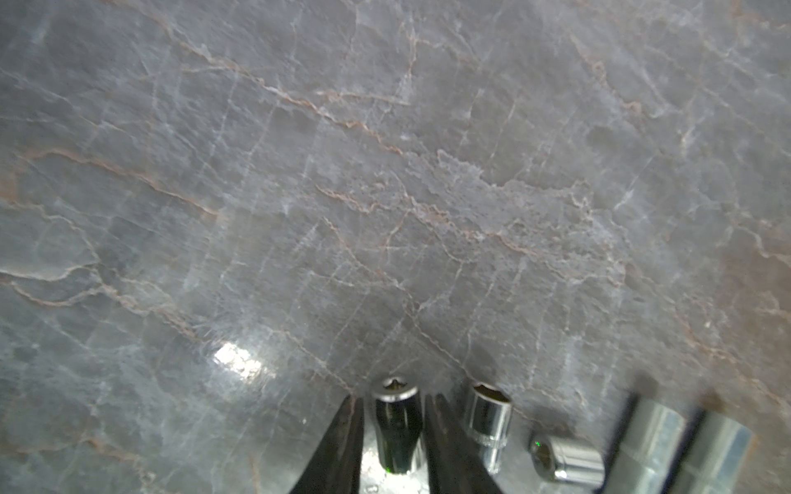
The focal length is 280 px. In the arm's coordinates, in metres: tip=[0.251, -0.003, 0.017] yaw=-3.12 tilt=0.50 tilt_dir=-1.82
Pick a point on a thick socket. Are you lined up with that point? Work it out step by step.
Thick socket: at (402, 397)
Going straight down, the gripper lands at: (393, 406)
Offset right in the picture ≈ 0.002 m
Offset up in the picture ≈ 0.006 m
Picture right, in the arm's axes = (cos(yaw), sin(yaw)) = (cos(-3.12), sin(-3.12)) = (-1.000, -0.022)
Picture up, in the arm's axes = (-sin(yaw), cos(yaw)) = (0.022, -1.000)
Move = offset right × picture right + offset up × picture up = 0.002 × (-1.000, -0.022) + 0.006 × (0.022, -1.000) = (-0.002, -0.006) m
Goal = tip + move = (0.251, -0.003) + (-0.002, -0.006) = (0.249, -0.009) m
Length of the move = √((-0.002)² + (-0.006)²) = 0.006 m
Lined up (within 0.02 m)? 0.006 < 0.02, so yes
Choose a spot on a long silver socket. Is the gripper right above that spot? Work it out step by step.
Long silver socket: at (652, 438)
Going straight down, the gripper lands at: (393, 406)
Offset right in the picture ≈ 0.105 m
Offset up in the picture ≈ -0.020 m
Picture right, in the arm's axes = (cos(yaw), sin(yaw)) = (cos(-3.12), sin(-3.12)) = (-1.000, -0.022)
Picture up, in the arm's axes = (-sin(yaw), cos(yaw)) = (0.022, -1.000)
Move = offset right × picture right + offset up × picture up = 0.105 × (-1.000, -0.022) + (-0.020) × (0.022, -1.000) = (-0.105, 0.018) m
Goal = tip + move = (0.251, -0.003) + (-0.105, 0.018) = (0.146, 0.015) m
Length of the move = √((-0.105)² + 0.018²) = 0.107 m
Lined up (within 0.02 m)? 0.107 ≥ 0.02, so no
